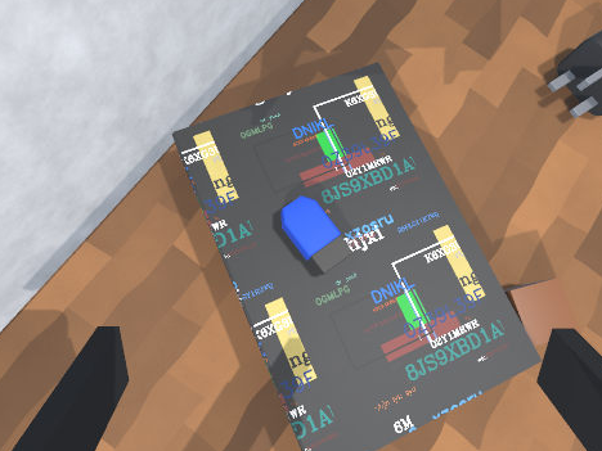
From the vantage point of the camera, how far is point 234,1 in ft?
2.254

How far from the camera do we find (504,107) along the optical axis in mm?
284

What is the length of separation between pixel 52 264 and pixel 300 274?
645 millimetres

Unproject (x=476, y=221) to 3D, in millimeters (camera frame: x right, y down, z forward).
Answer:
(105, -2, 259)

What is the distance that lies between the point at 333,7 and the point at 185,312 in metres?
0.221

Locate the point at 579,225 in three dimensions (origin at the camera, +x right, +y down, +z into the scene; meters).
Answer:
(0.171, 0.000, 0.267)

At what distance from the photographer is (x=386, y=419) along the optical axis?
7.54 inches

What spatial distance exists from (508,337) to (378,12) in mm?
222

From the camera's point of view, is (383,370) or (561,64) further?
(561,64)

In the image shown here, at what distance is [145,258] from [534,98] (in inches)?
10.54

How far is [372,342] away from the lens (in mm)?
200

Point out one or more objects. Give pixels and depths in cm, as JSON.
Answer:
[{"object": "cube", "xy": [542, 309], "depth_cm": 21.9}, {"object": "book", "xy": [378, 305], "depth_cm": 20.5}, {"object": "plug", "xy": [314, 234], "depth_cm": 19.8}]

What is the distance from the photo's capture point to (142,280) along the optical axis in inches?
8.92

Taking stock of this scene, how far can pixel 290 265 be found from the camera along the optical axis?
205 mm

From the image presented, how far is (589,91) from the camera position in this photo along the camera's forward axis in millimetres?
281

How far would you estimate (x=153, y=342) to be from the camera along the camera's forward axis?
0.219m
